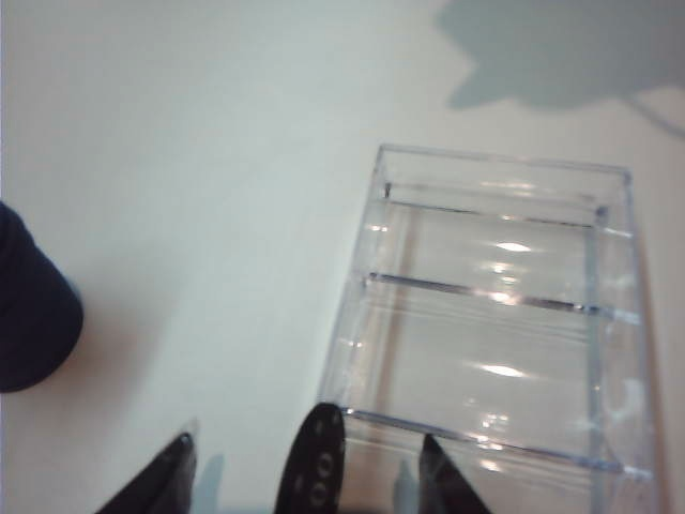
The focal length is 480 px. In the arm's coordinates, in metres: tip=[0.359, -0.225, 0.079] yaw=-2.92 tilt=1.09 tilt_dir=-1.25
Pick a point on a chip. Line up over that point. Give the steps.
Chip: at (316, 465)
Where the gripper would land: (310, 458)
Offset right in the image ~ 0.000 m
Offset up in the image ~ 0.000 m
Image right, in the arm's axes = (cos(yaw), sin(yaw)) = (cos(-2.92), sin(-2.92)) = (-0.976, -0.220)
Image up, in the arm's axes = (-sin(yaw), cos(yaw)) = (0.220, -0.976)
Move = offset right * image right + offset up * image up = 0.000 * (-0.976, -0.220) + 0.000 * (0.220, -0.976) = (0.000, 0.000) m
Goal = tip + move = (0.359, -0.225) + (0.000, 0.000) = (0.359, -0.225) m
Distance to move = sqrt(0.000**2 + 0.000**2) = 0.000 m
Lined up before moving (within 0.02 m)? 0.000 < 0.02, so yes
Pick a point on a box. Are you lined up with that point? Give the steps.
Box: at (503, 321)
Where the gripper would land: (310, 458)
Offset right in the image ~ 0.048 m
Offset up in the image ~ 0.046 m
Image right, in the arm's axes = (cos(yaw), sin(yaw)) = (cos(-2.92), sin(-2.92)) = (-0.976, -0.220)
Image up, in the arm's axes = (-sin(yaw), cos(yaw)) = (0.220, -0.976)
Move = offset right * image right + offset up * image up = 0.048 * (-0.976, -0.220) + 0.046 * (0.220, -0.976) = (-0.037, -0.055) m
Goal = tip + move = (0.359, -0.225) + (-0.037, -0.055) = (0.322, -0.280) m
Distance to move = sqrt((-0.037)**2 + (-0.055)**2) = 0.066 m
Lined up (within 0.02 m)? 0.066 >= 0.02, so no
